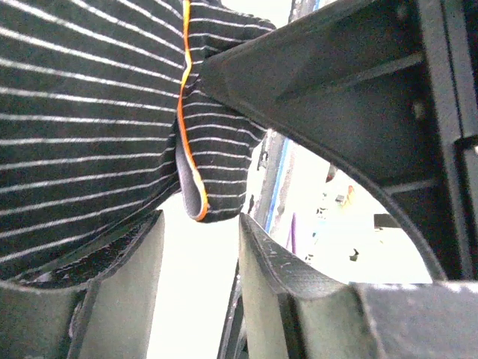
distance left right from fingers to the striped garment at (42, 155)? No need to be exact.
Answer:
4 cm left
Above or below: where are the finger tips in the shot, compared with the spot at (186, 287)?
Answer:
above
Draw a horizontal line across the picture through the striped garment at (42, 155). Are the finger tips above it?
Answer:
no
